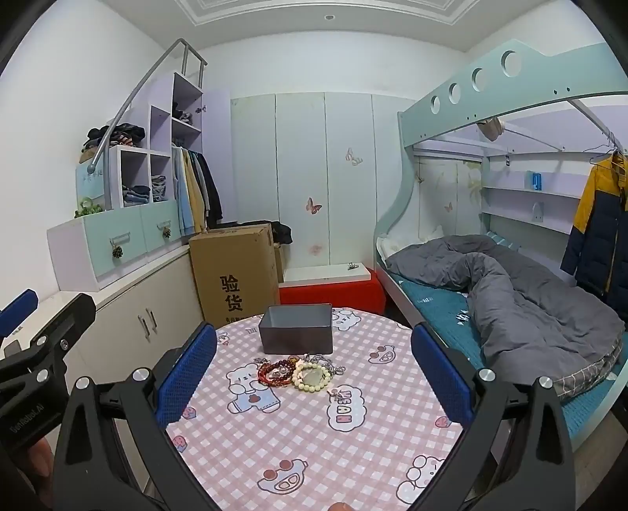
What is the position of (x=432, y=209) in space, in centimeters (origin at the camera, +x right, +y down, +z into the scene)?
(105.1, -41.2, 192.2)

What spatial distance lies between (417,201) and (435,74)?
4.345 ft

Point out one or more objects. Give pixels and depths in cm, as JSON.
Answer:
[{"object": "empty-looking grey box", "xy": [296, 328], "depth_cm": 44.5}, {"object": "checked table", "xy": [314, 440], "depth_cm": 26.2}]

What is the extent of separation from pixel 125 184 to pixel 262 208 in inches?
43.40

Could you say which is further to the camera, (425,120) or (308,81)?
(308,81)

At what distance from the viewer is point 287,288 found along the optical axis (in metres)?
1.682

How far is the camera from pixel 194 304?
1269mm

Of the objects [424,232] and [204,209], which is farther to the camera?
[424,232]

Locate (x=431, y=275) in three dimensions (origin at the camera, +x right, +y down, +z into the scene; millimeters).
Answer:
(718, 115, 1345)

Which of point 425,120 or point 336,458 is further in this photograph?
point 425,120

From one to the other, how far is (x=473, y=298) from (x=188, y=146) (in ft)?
7.177

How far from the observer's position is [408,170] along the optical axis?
1.819 m

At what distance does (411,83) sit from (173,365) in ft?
7.964

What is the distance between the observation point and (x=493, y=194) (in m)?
1.733

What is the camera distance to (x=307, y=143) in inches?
69.87

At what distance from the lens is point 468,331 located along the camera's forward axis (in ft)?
2.827

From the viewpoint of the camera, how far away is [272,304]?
1.358 meters

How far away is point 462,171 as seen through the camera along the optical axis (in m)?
1.828
